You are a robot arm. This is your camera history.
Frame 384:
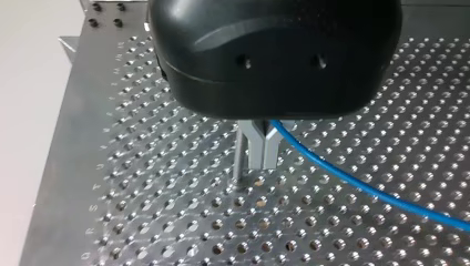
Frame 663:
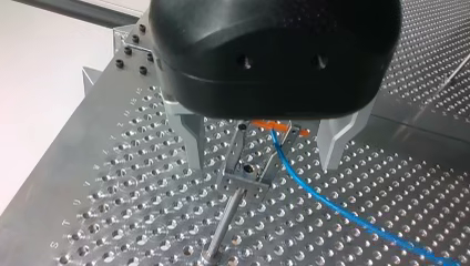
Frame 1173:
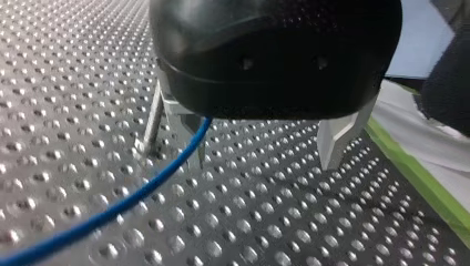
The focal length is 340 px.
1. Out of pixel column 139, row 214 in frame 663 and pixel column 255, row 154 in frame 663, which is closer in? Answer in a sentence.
Of pixel column 139, row 214 in frame 663 and pixel column 255, row 154 in frame 663, the camera is closer to pixel column 139, row 214 in frame 663.
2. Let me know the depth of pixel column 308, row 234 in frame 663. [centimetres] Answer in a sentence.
Judging by eye, pixel column 308, row 234 in frame 663 is 32.8 centimetres from the camera.
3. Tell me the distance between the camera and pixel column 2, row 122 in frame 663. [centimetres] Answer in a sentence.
Measured from the camera, pixel column 2, row 122 in frame 663 is 34.8 centimetres away.
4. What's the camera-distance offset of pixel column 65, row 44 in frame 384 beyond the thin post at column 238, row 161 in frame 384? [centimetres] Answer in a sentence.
Relative to the thin post at column 238, row 161 in frame 384, pixel column 65, row 44 in frame 384 is further back by 14.2 centimetres.
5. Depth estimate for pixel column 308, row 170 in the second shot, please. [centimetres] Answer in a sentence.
Pixel column 308, row 170 in the second shot sits 38.3 centimetres from the camera.
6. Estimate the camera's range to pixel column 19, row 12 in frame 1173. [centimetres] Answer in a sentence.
From the lens, pixel column 19, row 12 in frame 1173 is about 34.8 centimetres away.
